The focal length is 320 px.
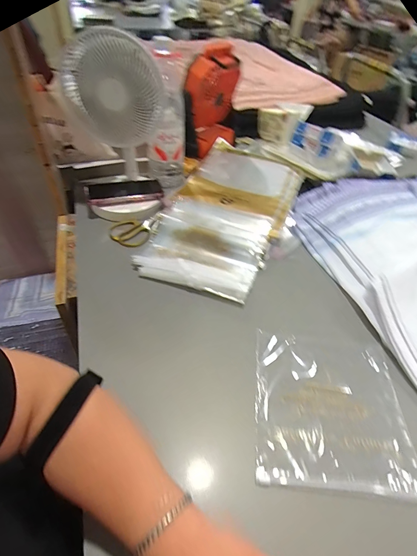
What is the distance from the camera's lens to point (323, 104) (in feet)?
3.699

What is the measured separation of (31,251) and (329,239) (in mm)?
720

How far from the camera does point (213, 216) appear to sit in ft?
2.290

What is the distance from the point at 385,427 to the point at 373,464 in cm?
5.5

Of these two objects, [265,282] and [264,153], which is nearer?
[265,282]

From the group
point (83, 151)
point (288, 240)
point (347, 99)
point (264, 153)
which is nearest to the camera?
point (288, 240)

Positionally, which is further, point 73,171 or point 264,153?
point 264,153

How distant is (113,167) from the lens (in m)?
0.867

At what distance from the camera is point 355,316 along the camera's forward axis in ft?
1.762

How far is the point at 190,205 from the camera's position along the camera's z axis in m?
0.715

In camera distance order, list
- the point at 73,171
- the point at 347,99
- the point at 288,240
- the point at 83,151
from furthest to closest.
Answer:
the point at 347,99
the point at 73,171
the point at 83,151
the point at 288,240

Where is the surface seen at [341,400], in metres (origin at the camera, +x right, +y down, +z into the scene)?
(0.184, 0.170, 0.439)

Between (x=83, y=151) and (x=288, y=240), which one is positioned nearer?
(x=288, y=240)

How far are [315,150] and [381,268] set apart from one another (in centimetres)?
50.3

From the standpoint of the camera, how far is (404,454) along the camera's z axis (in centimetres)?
39.1

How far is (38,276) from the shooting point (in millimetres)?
838

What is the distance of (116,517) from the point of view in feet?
0.912

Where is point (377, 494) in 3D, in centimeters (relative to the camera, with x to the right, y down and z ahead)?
(18.9, 24.3, 35.4)

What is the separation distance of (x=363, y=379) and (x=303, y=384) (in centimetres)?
9.4

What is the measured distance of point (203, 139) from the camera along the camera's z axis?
91.2 centimetres

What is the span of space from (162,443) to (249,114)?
966mm

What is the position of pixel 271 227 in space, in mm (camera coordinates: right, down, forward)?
(132, -105, 663)

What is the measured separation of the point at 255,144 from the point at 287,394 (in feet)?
2.755
